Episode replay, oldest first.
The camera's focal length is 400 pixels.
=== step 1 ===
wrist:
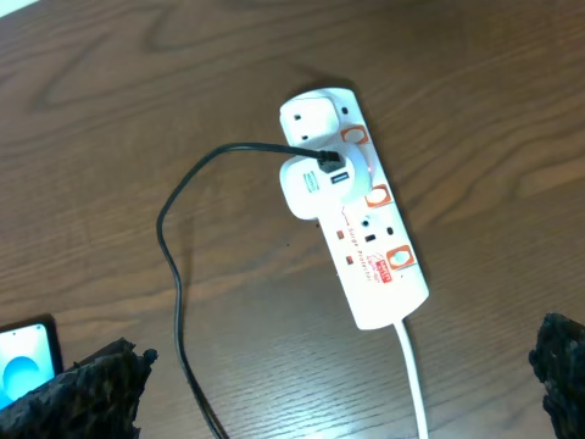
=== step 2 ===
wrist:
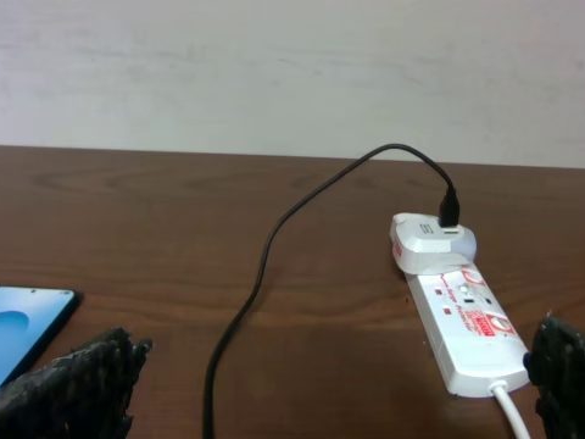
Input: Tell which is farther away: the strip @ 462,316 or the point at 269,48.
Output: the point at 269,48
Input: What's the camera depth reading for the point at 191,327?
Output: about 322 millimetres
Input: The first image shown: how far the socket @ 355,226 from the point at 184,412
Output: about 236 millimetres
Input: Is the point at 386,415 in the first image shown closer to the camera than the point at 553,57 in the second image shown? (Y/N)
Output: Y
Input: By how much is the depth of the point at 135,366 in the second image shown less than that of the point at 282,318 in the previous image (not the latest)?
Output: 261 millimetres
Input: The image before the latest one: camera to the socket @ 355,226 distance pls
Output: about 324 millimetres
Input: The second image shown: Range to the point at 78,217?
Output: about 458 millimetres
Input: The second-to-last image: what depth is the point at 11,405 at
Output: about 70 millimetres
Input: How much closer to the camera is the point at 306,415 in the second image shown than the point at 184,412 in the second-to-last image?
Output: 118 millimetres
